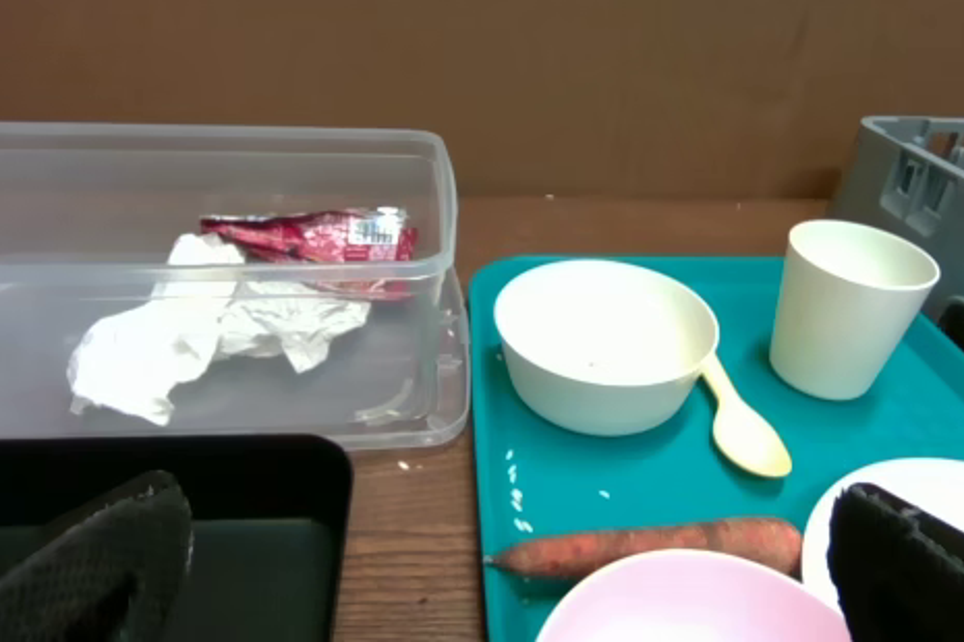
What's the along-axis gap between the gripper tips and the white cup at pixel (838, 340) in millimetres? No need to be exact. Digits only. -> 233
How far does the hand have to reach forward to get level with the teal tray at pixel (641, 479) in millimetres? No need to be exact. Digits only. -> 177
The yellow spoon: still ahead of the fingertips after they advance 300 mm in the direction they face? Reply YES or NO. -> NO.
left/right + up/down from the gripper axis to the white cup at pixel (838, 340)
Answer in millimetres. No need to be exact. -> 174 to the right, 118 down
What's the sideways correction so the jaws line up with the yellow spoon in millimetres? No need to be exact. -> 119 to the right
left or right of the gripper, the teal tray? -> right
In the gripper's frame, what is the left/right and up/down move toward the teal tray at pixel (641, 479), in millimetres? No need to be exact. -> 63 to the right, 161 down
